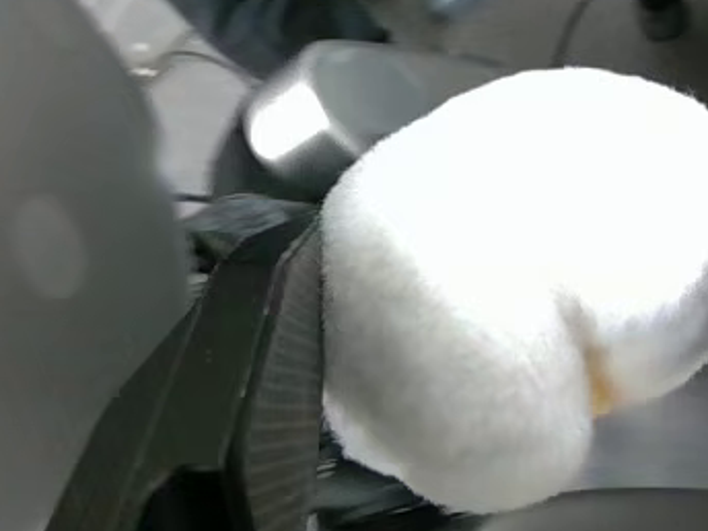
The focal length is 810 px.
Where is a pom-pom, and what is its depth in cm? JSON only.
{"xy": [515, 272], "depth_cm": 8.9}
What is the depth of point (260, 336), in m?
0.073
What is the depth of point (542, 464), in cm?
8.9
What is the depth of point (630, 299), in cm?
9.0
